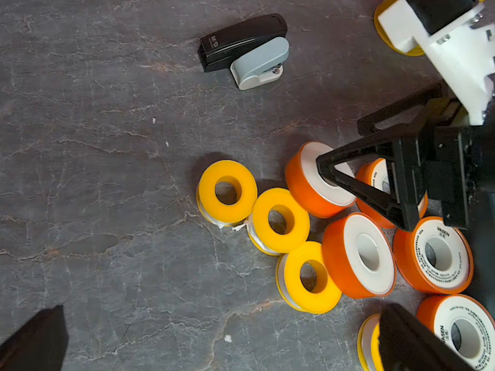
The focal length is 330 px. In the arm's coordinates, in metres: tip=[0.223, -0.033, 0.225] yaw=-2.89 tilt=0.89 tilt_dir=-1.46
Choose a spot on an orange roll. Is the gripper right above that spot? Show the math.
Orange roll: at (321, 197)
Where the gripper would land: (178, 299)
Error right in the picture: about 0.126 m
Error up in the picture: about 0.080 m
Picture right, in the arm's axes = (cos(yaw), sin(yaw)) = (cos(-2.89), sin(-2.89)) = (-0.969, -0.249)
Picture up, in the arm's axes = (-sin(yaw), cos(yaw)) = (0.249, -0.969)
Move = error right * picture right + error up * picture up = 0.126 * (-0.969, -0.249) + 0.080 * (0.249, -0.969) = (-0.102, -0.109) m
New position = tip + move = (0.223, -0.033) + (-0.102, -0.109) = (0.121, -0.142) m
Length of the move = sqrt((-0.102)^2 + (-0.109)^2) = 0.149 m
Lined up (within 0.02 m)? 0.149 >= 0.02, so no
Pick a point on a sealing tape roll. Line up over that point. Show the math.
Sealing tape roll: at (356, 247)
Where the gripper would land: (178, 299)
Error right in the picture: about 0.157 m
Error up in the picture: about 0.040 m
Picture right, in the arm's axes = (cos(yaw), sin(yaw)) = (cos(-2.89), sin(-2.89)) = (-0.969, -0.249)
Picture up, in the arm's axes = (-sin(yaw), cos(yaw)) = (0.249, -0.969)
Move = error right * picture right + error up * picture up = 0.157 * (-0.969, -0.249) + 0.040 * (0.249, -0.969) = (-0.142, -0.078) m
New position = tip + move = (0.223, -0.033) + (-0.142, -0.078) = (0.081, -0.111) m
Length of the move = sqrt((-0.142)^2 + (-0.078)^2) = 0.162 m
Lined up before the move (within 0.02 m)? 0.162 >= 0.02, so no
